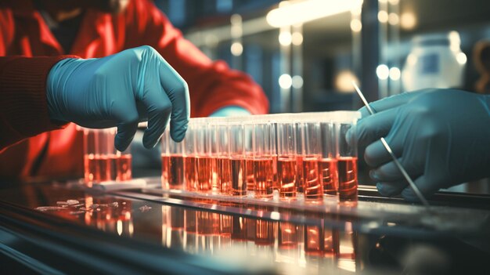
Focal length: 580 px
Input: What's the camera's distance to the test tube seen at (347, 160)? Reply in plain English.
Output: Its depth is about 59.2 cm.
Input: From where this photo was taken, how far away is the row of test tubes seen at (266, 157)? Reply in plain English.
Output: 62.1 cm from the camera.
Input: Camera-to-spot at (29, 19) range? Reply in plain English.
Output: Estimated at 91.7 cm.
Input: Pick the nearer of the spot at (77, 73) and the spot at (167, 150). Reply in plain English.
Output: The spot at (77, 73) is nearer.
